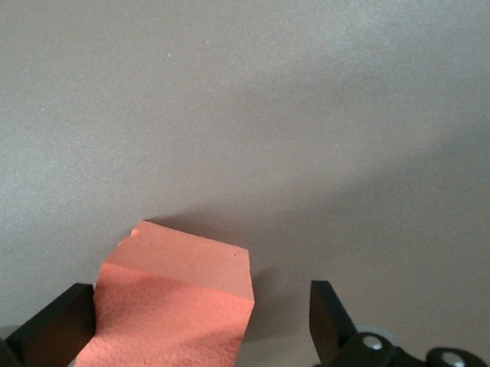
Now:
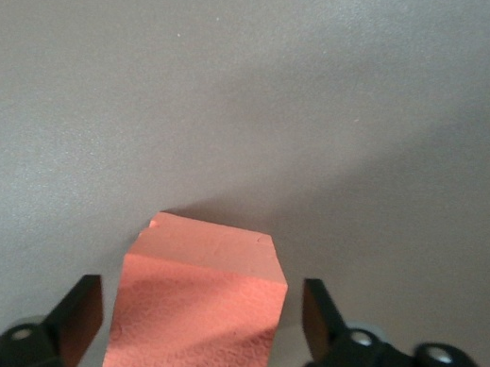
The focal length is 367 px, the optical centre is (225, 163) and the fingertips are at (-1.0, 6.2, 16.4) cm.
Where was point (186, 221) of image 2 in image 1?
[167, 231]
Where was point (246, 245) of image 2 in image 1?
[222, 259]
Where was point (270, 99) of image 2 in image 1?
[254, 121]
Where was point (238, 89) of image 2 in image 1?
[224, 109]
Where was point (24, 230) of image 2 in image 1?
[10, 234]
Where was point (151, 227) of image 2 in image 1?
[132, 236]
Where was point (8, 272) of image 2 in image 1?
out of view
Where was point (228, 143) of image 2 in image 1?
[212, 161]
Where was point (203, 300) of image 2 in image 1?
[173, 310]
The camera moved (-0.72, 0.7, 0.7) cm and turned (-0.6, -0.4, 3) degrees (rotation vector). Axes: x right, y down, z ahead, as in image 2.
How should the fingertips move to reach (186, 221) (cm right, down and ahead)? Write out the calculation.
Match in image 1: (167, 231)
Lens distortion: small
Without the rotation = (167, 231) rotated by (0.6, 0.4, -3) degrees = (173, 230)
Shift in x = 173 − 186 = -13 px
Pixels from centre = 173 − 225 = -52 px
Depth = (focal length × move right − pixels from centre × move ahead) ÷ shift = (367 × (-0.72) − (-52) × 0.7) ÷ (-13) = (-264.24 − (-36.4)) ÷ (-13) = -227.84 ÷ (-13) = 17.5 cm
Right of the camera = (x − centre x) × depth ÷ focal length = (186 − 225) × 17.5 ÷ 367 = -1.9 cm
Down from the camera = (y − centre y) × depth ÷ focal length = (221 − 163) × 17.5 ÷ 367 = 2.8 cm
Offset = (right, down, depth) − fingertips = (-1.9, 2.8, 17.5) − (-1.0, 6.2, 16.4) = (-0.9, -3.4, 1.1) cm
Between the fingers? no
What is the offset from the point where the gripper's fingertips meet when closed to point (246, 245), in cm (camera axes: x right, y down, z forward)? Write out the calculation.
Match in image 1: (222, 259)
Lens distortion: small
Without the rotation = (222, 259) rotated by (0.6, 0.4, -3) degrees = (229, 255)
Shift in x = 229 − 246 = -17 px
Pixels from centre = 229 − 225 = 4 px
Depth = (focal length × move right − pixels from centre × move ahead) ÷ shift = (367 × (-0.72) − 4 × 0.7) ÷ (-17) = (-264.24 − 2.8) ÷ (-17) = -267.04 ÷ (-17) = 15.7 cm
Right of the camera = (x − centre x) × depth ÷ focal length = (246 − 225) × 15.7 ÷ 367 = 0.9 cm
Down from the camera = (y − centre y) × depth ÷ focal length = (245 − 163) × 15.7 ÷ 367 = 3.5 cm
Offset = (right, down, depth) − fingertips = (0.9, 3.5, 15.7) − (-1.0, 6.2, 16.4) = (1.9, -2.7, -0.7) cm
Between the fingers? no
